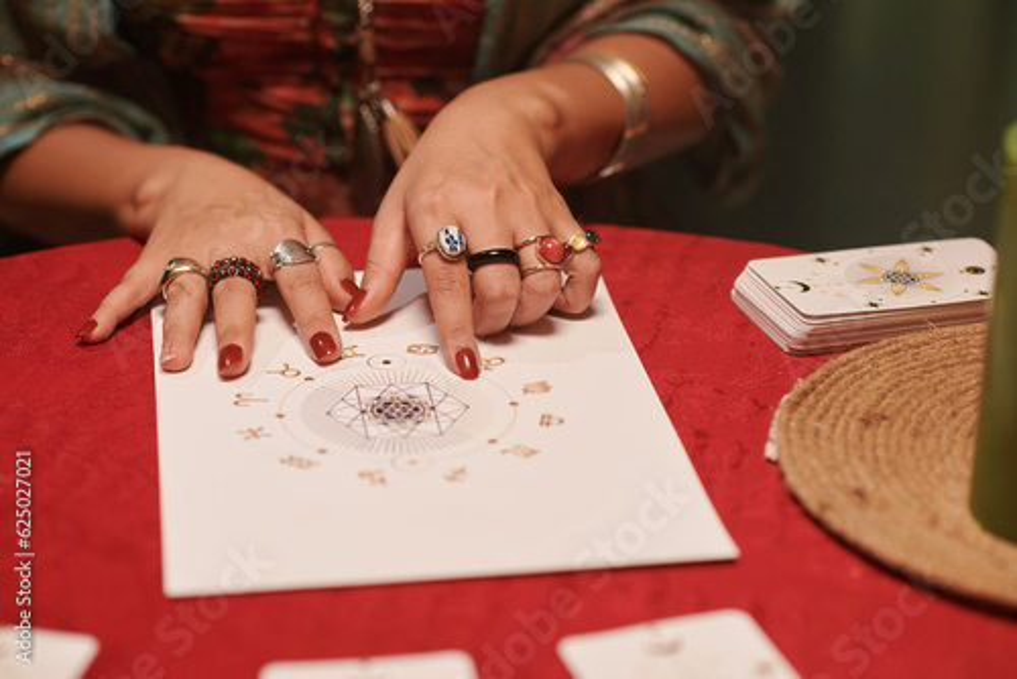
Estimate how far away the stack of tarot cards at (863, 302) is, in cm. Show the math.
Endpoints: (733, 302), (994, 274)
Real size ≈ 17.3 cm
Size in pixels = √((994 - 733)² + (302 - 274)²) = 262 px
Focal length ≈ 1100 px
Depth = focal length × real size / size in pixels = 1100 × 17.3 / 262 = 72.6 cm
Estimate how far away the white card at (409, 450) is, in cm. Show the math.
Endpoints: (162, 586), (737, 545)
Real size ≈ 29.8 cm
Size in pixels = √((737 - 162)² + (586 - 545)²) = 576 px
Depth = focal length × real size / size in pixels = 1100 × 29.8 / 576 = 56.9 cm
